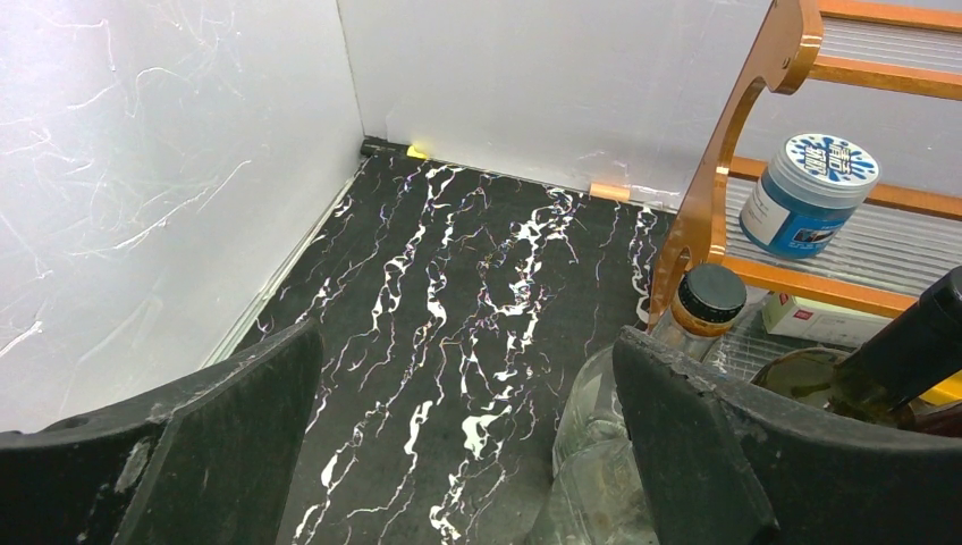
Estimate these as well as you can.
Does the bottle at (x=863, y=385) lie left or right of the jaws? right
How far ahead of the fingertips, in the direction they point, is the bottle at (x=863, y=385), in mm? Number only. 21
